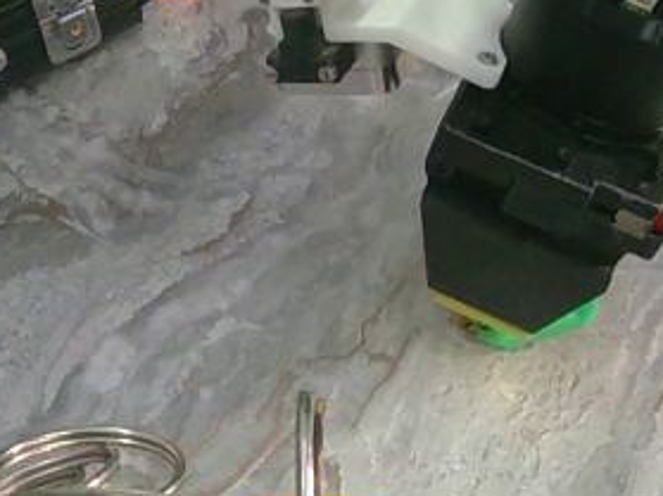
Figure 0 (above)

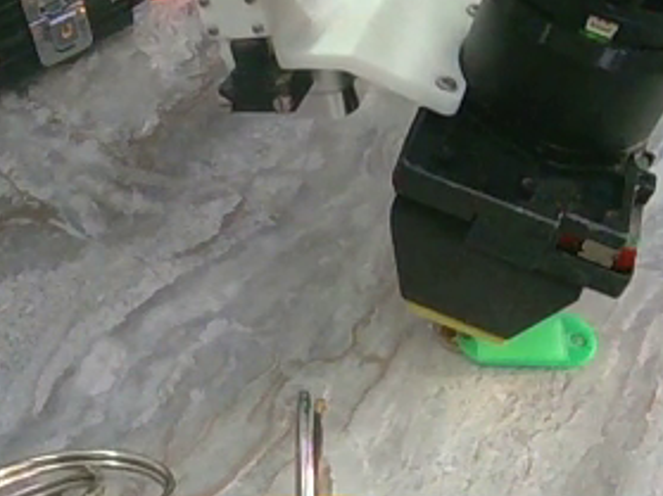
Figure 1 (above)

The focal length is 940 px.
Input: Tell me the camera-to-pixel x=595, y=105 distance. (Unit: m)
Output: Roughly 0.234 m.
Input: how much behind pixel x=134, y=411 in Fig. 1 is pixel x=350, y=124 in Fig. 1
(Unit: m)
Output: Around 0.091 m, I think.
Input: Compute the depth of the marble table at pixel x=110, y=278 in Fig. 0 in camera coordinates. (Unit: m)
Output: 0.357 m, roughly.
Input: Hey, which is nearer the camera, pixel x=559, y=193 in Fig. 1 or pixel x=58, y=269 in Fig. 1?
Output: Pixel x=559, y=193 in Fig. 1 is closest.
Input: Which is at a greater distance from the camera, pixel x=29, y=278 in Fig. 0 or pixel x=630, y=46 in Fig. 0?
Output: Pixel x=29, y=278 in Fig. 0 is further away.
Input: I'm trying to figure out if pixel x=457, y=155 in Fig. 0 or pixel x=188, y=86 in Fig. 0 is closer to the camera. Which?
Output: Pixel x=457, y=155 in Fig. 0 is nearer.
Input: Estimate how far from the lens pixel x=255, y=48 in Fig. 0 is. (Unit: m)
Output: It's 0.446 m away.
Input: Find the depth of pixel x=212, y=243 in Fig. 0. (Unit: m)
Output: It's about 0.368 m away.
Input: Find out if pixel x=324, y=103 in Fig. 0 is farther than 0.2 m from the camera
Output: Yes
